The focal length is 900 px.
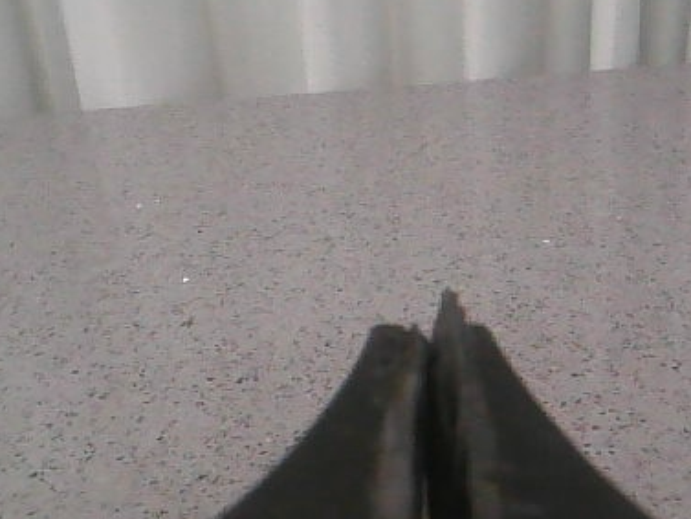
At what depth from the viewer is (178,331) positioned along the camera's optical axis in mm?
451

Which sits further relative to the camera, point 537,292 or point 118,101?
point 118,101

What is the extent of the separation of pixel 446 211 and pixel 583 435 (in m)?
0.205

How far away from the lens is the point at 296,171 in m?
0.602

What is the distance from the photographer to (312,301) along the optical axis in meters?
0.462

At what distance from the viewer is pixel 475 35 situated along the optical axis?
2.370ft

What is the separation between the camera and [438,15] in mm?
722

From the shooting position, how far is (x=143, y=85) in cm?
72.4

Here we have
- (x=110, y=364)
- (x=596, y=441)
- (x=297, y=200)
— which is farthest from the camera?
(x=297, y=200)

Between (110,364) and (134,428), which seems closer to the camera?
(134,428)

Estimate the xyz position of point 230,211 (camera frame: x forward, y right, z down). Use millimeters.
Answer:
(559, -70, -30)

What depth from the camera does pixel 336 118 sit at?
0.682m

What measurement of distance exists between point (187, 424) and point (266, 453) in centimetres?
4.1

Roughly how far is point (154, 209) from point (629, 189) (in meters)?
0.293

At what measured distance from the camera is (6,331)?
467mm

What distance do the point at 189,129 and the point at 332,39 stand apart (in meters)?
0.136

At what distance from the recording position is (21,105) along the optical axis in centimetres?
75.0

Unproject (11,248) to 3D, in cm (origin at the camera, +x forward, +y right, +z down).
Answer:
(54.1, -19.0, -0.8)

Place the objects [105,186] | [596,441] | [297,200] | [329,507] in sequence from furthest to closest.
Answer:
[105,186], [297,200], [596,441], [329,507]

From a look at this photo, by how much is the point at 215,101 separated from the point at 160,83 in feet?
0.148

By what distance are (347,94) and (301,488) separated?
0.663m

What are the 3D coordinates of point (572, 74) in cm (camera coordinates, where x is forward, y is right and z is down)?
(72.9, 18.9, -15.4)
